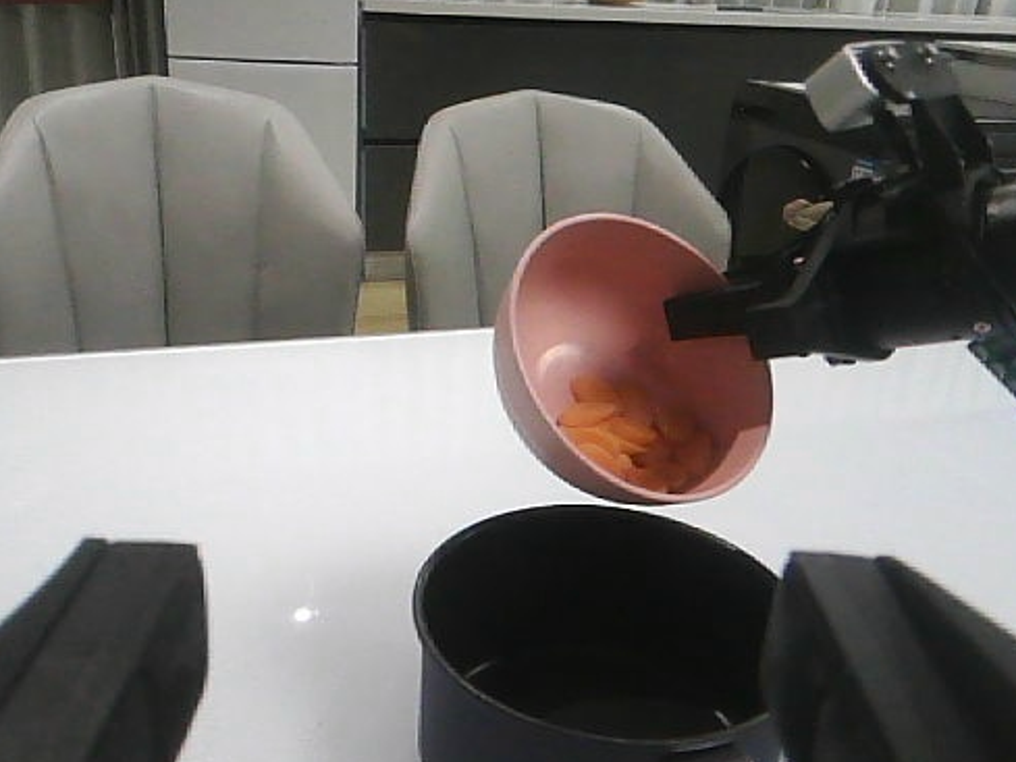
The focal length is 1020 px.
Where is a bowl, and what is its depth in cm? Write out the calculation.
Position in the image: (578, 320)
Endpoints: (555, 225), (692, 498)
Size in pixels = √((692 - 555)² + (498 - 225)²) = 305 px
Actual size ≈ 12.9 cm
Depth = focal length × actual size / size in pixels = 1020 × 12.9 / 305 = 43.1 cm
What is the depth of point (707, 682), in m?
0.50
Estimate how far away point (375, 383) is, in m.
0.87
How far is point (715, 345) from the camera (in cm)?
46.7
